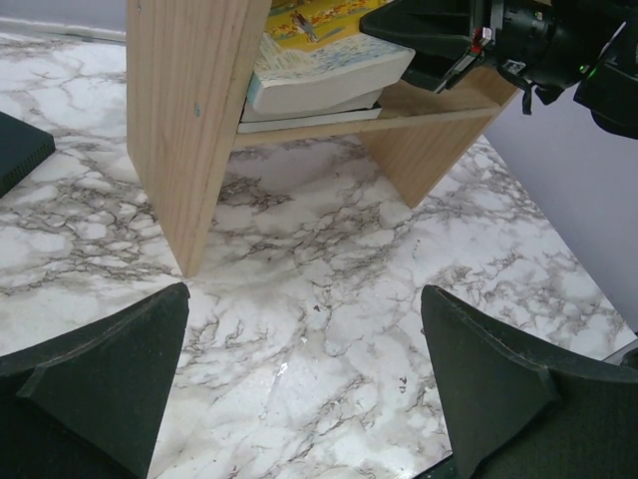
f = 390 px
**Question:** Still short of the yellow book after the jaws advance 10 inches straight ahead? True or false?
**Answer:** False.

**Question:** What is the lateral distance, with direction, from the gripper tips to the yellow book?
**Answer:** Right: 0.1 inches.

